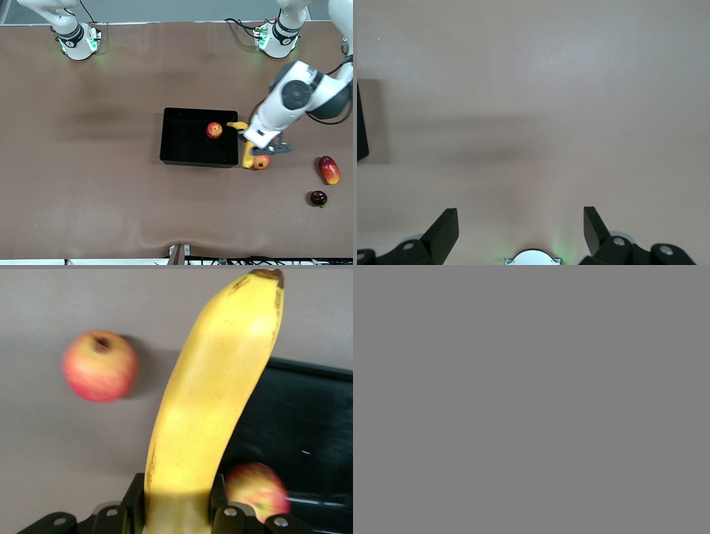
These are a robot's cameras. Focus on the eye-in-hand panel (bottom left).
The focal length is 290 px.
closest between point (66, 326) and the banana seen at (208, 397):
the banana seen at (208, 397)
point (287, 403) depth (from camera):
14.0 inches
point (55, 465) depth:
15.6 inches
